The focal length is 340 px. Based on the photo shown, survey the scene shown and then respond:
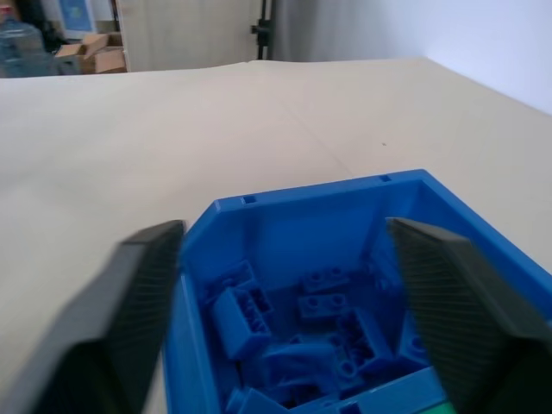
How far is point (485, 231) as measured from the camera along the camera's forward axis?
7.29 inches

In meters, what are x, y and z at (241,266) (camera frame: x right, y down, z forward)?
(-0.017, 0.035, 0.200)

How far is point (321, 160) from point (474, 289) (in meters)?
0.336

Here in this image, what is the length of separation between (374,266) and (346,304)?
4.1cm

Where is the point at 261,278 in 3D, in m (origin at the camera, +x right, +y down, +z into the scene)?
(-0.006, 0.046, 0.215)

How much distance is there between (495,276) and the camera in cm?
6.6

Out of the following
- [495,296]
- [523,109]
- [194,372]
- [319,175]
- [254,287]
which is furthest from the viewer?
[523,109]

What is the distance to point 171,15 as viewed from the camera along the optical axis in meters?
0.907

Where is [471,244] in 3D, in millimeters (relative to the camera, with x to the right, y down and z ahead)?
(45, 9, 75)

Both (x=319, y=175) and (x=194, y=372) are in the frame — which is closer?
(x=194, y=372)

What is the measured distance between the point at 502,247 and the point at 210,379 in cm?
15.8

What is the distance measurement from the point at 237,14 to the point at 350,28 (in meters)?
0.332

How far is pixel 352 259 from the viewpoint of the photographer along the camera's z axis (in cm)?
23.5

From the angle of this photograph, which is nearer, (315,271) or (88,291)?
(88,291)

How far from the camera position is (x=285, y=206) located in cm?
18.9

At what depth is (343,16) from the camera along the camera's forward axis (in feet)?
3.063

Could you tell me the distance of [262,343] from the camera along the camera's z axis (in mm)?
172

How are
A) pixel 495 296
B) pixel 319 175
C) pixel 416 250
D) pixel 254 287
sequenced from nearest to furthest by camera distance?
1. pixel 495 296
2. pixel 416 250
3. pixel 254 287
4. pixel 319 175

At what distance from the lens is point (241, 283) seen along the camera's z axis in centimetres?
19.2

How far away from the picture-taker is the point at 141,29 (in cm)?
89.1

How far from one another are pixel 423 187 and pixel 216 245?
134mm

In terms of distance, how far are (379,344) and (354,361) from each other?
0.017 metres

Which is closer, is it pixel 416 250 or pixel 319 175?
pixel 416 250
